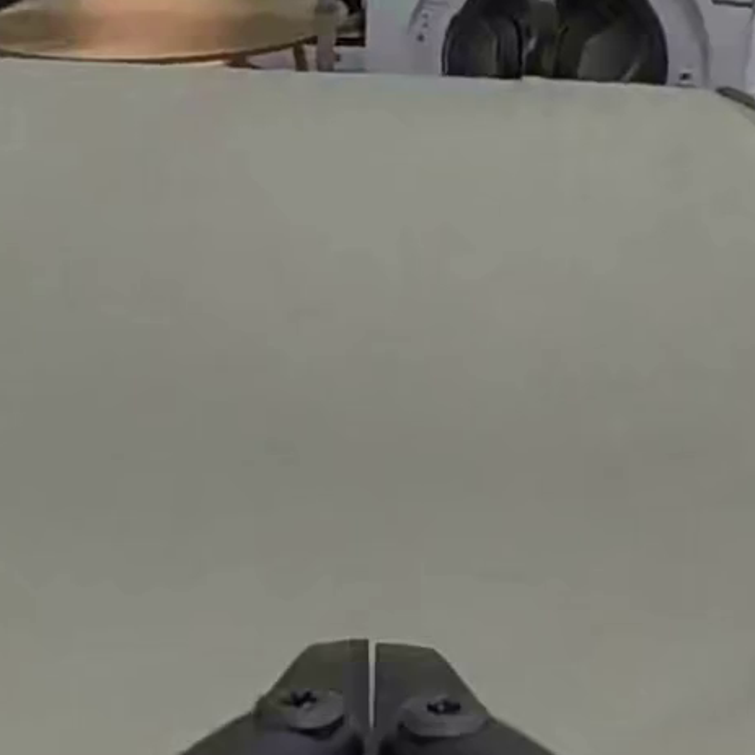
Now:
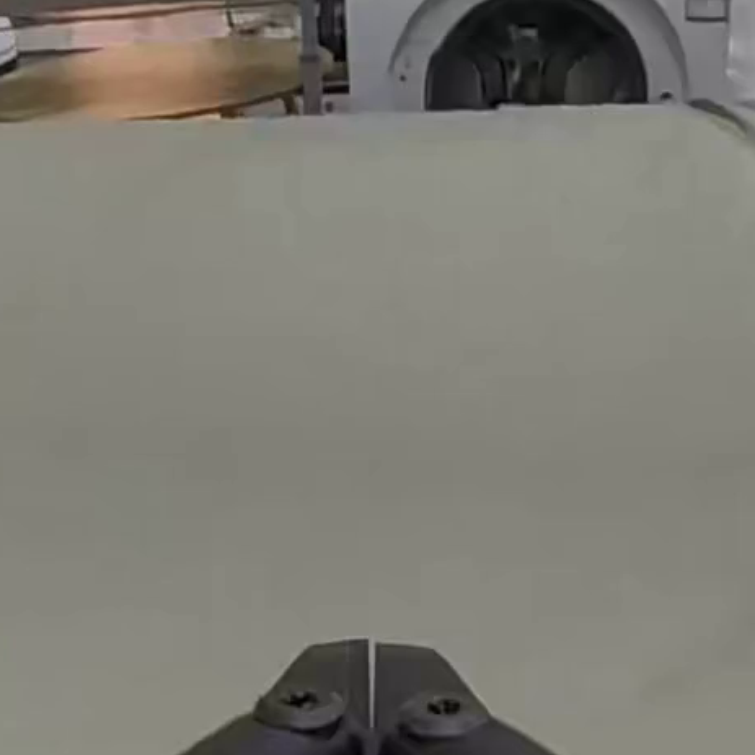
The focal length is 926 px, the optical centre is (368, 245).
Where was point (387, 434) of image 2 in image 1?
[408, 426]
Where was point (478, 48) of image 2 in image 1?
[497, 12]
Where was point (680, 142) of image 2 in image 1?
[709, 133]
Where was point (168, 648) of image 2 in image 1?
[179, 648]
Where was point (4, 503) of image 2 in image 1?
[6, 476]
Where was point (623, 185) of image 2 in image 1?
[649, 173]
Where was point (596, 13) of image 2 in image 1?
out of view
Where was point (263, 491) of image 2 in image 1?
[279, 480]
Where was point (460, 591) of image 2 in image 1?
[483, 602]
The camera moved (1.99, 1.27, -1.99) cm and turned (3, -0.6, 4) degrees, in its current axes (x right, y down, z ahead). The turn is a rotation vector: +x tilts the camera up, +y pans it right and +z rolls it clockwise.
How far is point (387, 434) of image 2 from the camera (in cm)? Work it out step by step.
In image 1: (408, 426)
Lens distortion: small
Without the rotation = (408, 426) rotated by (-3, 0.6, -4) degrees = (433, 473)
Parallax in x = 433 - 387 = 46 px
Pixels from centre = 433 - 368 = 65 px
Depth = (focal length * move right - pixels from centre * move ahead) / parallax = (926 * 1.99 - 65 * (-1.99)) / 46 = (1842.74 - (-129.35)) / 46 = 1972.09 / 46 = 42.9 cm
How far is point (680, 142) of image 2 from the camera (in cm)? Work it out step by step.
In image 1: (709, 133)
Lens distortion: too large to triangulate
Estimated depth ~ 82.6 cm
